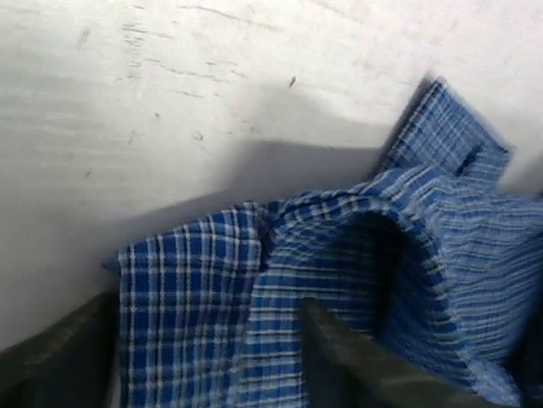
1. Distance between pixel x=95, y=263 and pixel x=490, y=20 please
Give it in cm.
17.8 cm
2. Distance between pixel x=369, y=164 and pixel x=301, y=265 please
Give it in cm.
5.8 cm
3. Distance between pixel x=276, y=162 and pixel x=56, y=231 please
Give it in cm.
7.2 cm
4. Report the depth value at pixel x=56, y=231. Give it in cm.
11.9 cm
